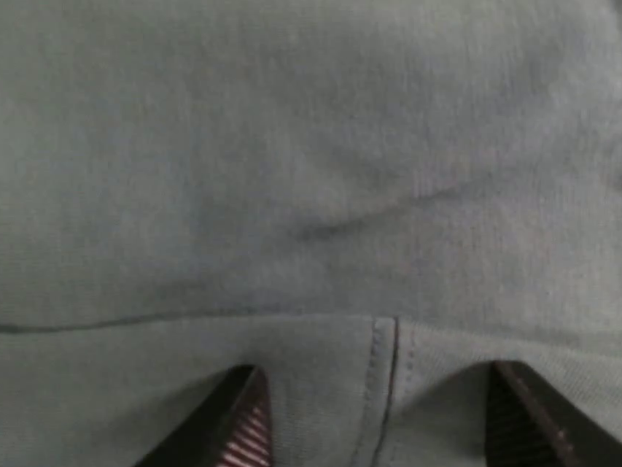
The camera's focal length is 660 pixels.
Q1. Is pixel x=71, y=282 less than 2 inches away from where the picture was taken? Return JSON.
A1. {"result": false}

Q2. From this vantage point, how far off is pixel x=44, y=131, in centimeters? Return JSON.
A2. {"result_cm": 11.1}

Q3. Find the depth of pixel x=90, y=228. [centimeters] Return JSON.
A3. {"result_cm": 11.4}

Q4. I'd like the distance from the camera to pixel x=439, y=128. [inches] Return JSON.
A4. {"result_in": 4.4}

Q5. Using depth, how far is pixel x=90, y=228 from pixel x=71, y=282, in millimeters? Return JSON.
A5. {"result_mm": 10}

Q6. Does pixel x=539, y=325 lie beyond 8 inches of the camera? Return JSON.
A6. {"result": false}

